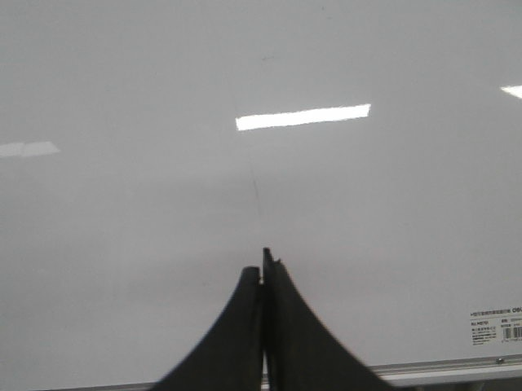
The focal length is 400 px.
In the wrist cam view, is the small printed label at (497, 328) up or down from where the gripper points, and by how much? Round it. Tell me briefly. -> Jog 15 cm down.
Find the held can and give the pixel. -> I can't find the held can in this picture.
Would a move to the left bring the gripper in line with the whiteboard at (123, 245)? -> yes
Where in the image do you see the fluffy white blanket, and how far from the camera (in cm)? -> No fluffy white blanket in view, so I can't say.
